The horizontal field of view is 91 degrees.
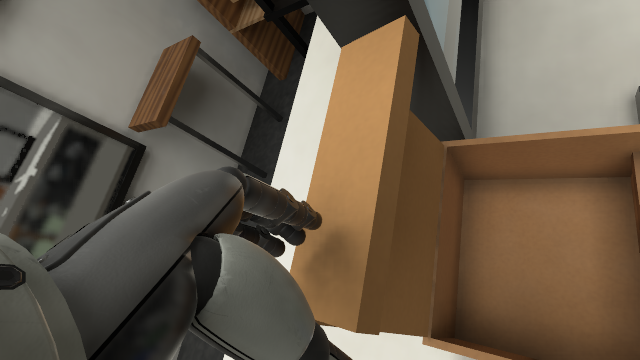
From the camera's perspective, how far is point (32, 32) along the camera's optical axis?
1253 millimetres

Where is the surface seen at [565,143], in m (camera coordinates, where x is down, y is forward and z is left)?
(-0.040, 0.341, -0.266)

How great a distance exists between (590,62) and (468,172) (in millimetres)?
239

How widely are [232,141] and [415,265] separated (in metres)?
1.883

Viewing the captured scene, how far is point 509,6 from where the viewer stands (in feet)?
1.859

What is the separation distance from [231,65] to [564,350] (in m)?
2.124

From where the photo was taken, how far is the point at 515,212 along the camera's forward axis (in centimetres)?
42.9

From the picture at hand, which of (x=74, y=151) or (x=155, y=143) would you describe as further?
(x=155, y=143)

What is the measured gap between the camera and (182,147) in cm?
176.5

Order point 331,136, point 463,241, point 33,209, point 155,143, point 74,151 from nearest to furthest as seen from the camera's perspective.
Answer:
1. point 331,136
2. point 463,241
3. point 33,209
4. point 74,151
5. point 155,143

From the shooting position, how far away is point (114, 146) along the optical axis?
1451 millimetres

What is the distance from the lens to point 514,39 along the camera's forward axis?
21.13 inches

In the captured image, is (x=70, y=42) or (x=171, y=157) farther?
(x=171, y=157)

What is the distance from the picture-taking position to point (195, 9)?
184.9 cm

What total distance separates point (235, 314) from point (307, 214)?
0.096 m

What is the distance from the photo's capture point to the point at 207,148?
189.6 centimetres

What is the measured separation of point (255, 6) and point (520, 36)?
1606 millimetres

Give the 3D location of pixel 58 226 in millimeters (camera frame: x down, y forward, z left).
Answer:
(189, 1278, 1062)

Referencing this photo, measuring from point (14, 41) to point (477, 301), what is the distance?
5.703 feet

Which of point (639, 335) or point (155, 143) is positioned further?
point (155, 143)

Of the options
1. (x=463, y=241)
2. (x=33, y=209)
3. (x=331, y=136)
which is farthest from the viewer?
(x=33, y=209)

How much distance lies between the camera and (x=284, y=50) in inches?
84.74

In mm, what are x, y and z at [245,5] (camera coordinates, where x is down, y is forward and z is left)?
(-1029, 1855, 439)
